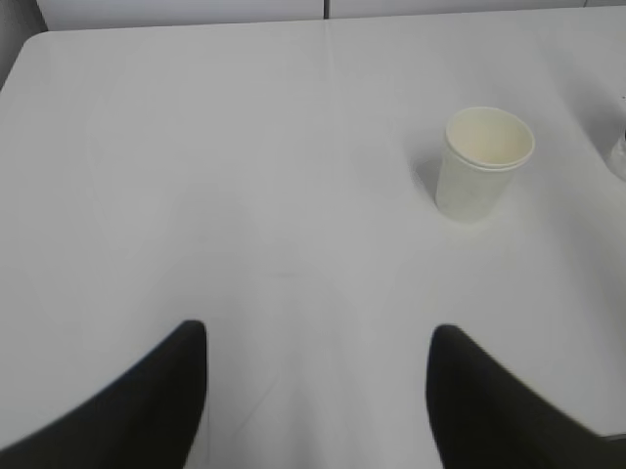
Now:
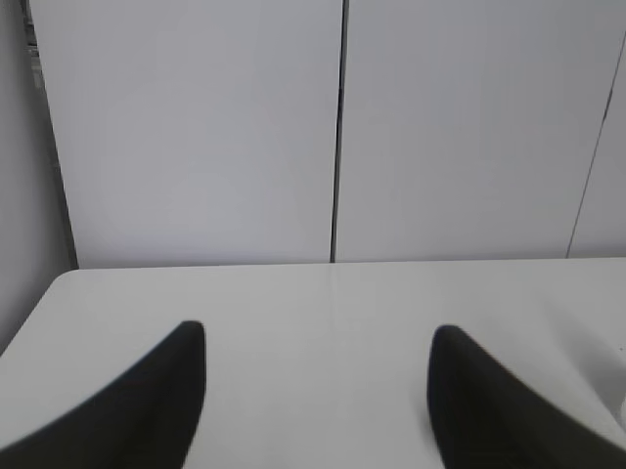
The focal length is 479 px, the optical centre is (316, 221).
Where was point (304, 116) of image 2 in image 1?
out of view
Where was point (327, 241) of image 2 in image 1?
out of view
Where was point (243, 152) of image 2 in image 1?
out of view
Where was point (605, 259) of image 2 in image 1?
out of view
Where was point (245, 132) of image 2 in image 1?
out of view
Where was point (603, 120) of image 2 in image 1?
out of view
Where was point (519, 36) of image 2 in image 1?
out of view
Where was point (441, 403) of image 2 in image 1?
on the gripper
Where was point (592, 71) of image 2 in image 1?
out of view
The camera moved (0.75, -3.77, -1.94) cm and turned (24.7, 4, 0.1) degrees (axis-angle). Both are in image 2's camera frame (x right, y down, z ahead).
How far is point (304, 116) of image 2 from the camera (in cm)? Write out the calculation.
In image 1: out of view, so can't triangulate
Estimated depth ≈ 59.1 cm
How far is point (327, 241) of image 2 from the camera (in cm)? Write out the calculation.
In image 1: out of view, so can't triangulate
Estimated depth ≈ 67.3 cm
